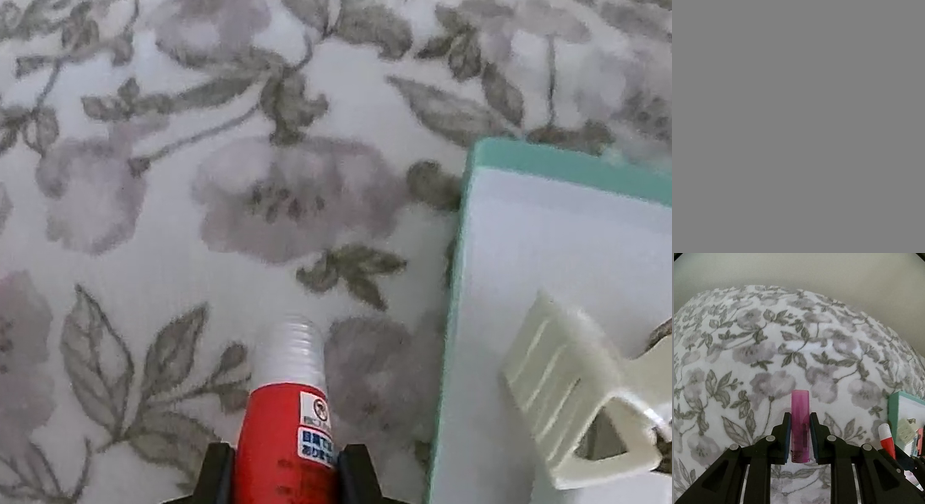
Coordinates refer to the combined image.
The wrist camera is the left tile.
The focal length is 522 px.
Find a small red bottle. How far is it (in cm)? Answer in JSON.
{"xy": [287, 488], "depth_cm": 10.9}
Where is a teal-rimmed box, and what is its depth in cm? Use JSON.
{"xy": [450, 336], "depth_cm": 13.1}
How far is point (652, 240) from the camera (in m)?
0.159
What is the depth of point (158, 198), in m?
0.196
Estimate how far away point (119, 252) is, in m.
0.190
